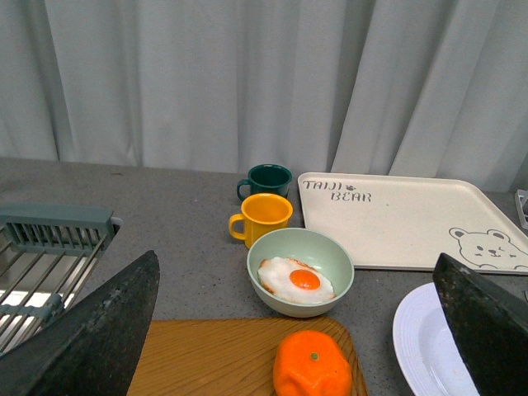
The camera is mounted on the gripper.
The gap from the gripper tips to the orange at 310,366 is around 226 mm.
The gap from the gripper tips to the plate at 426,373 is around 317 mm.
